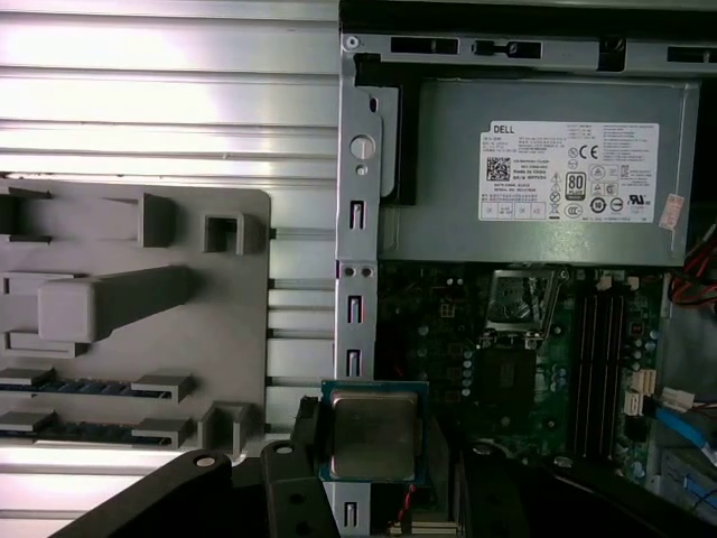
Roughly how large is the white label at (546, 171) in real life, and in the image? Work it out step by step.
Physical size ≈ 7.7 cm
Endpoints: (479, 170), (655, 173)
Size in the image = sqrt((655 - 479)^2 + (173 - 170)^2) = 176 px
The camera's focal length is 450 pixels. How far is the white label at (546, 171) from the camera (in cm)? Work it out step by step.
Depth = focal length * physical size / size in the image = 450 * 7.7 / 176 = 19.7 cm
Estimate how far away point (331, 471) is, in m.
0.157
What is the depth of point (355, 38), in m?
0.176
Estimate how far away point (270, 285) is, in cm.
35.2
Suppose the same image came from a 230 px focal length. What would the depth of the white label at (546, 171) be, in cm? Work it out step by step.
Depth = focal length * physical size / size in the image = 230 * 7.7 / 176 = 10.1 cm
